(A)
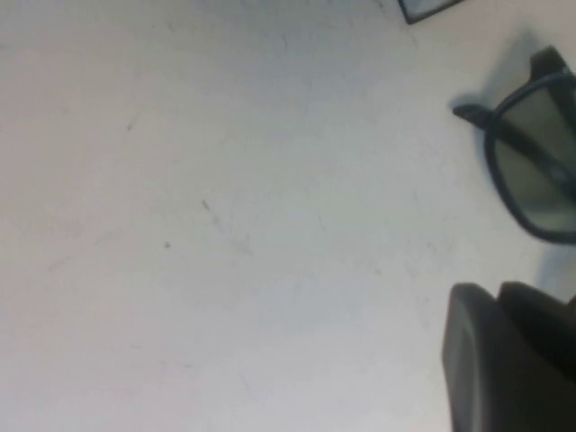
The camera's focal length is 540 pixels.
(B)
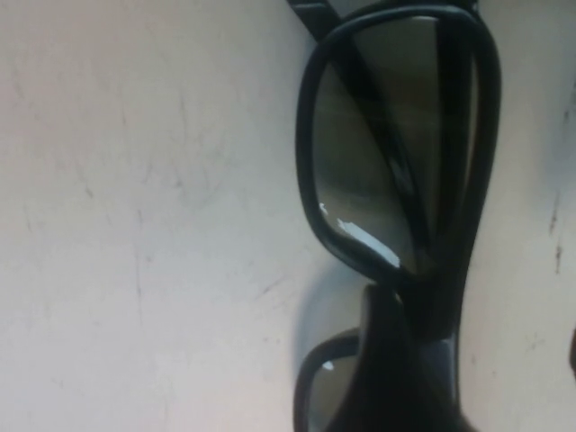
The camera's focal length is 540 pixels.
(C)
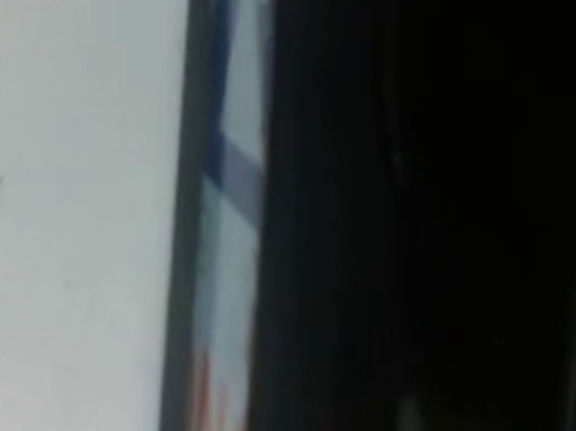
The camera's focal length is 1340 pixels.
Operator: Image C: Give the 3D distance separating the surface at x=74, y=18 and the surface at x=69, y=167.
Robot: The surface at x=69, y=167 lies at a distance from the surface at x=74, y=18 of about 2 cm.
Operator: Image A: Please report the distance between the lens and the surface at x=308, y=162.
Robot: From where the picture was taken, the surface at x=308, y=162 is about 23 cm away.
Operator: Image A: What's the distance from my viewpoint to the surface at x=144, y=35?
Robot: The distance between the camera and the surface at x=144, y=35 comes out to 23 cm.
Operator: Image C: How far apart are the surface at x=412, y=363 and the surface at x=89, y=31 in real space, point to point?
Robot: A straight line from the surface at x=412, y=363 to the surface at x=89, y=31 would be 6 cm long.
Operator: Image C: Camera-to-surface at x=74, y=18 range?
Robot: The surface at x=74, y=18 lies at roughly 17 cm from the camera.
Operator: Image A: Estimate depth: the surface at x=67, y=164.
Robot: The z-distance from the camera to the surface at x=67, y=164 is 24 cm.
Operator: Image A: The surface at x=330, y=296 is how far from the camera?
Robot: From where the picture was taken, the surface at x=330, y=296 is about 24 cm away.
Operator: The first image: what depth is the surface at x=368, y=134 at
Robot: The distance between the lens and the surface at x=368, y=134 is 23 cm.
